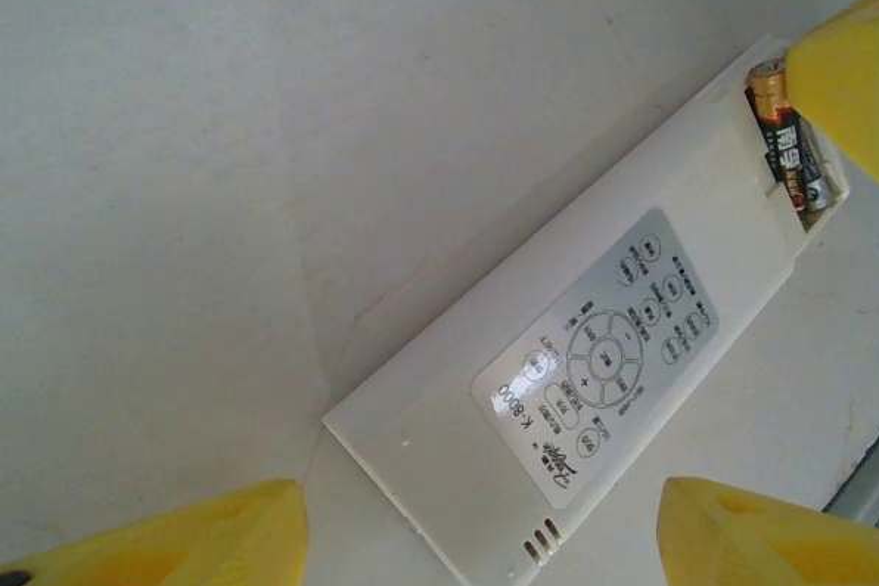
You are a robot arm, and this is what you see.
**Which side edge of the frame is the dark battery at pixel x=789, y=152 closest to: right or left?**
right

**Is the statement 'the dark battery at pixel x=789, y=152 is to the right of the gripper, as the camera sees it' true or false?**
true

**To drag the remote control at pixel x=590, y=366 toward the centre of the photo, which way should it be pulled, left or right?**
left

